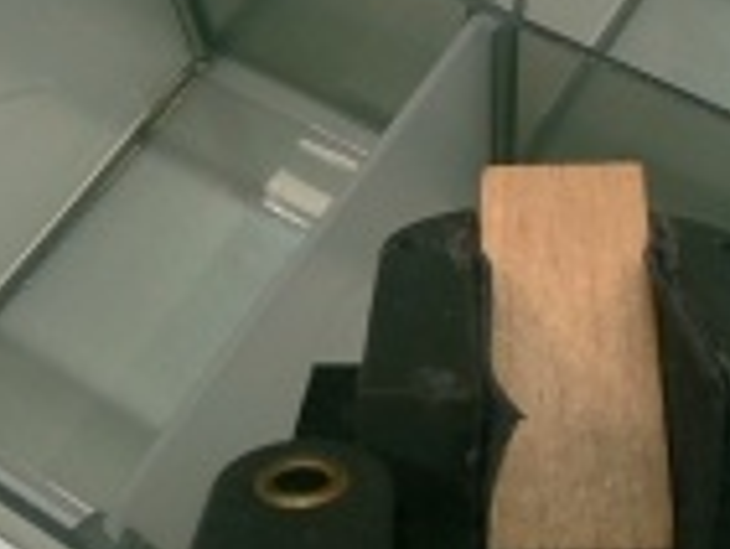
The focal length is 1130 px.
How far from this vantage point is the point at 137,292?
0.147 m

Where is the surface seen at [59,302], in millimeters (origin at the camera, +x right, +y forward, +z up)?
(-39, 148, -4)

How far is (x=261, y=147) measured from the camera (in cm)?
15.5

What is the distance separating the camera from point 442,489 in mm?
64

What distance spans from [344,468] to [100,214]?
0.099 m

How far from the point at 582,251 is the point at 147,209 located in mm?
79

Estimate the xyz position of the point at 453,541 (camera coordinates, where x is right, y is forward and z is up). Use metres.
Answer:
(0.005, 0.065, -0.015)

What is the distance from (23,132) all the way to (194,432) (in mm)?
57

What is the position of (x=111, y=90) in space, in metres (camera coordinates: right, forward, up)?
(-0.032, 0.147, 0.024)

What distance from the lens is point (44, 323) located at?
0.481ft

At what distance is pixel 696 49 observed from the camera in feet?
0.511

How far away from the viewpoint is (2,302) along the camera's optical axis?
14.9 cm

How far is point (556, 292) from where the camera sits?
8.7cm

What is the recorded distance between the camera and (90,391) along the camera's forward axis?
0.142 metres

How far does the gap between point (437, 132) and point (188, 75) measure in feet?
0.190

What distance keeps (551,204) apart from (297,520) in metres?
0.044

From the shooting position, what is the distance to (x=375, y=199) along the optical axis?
10.2 cm
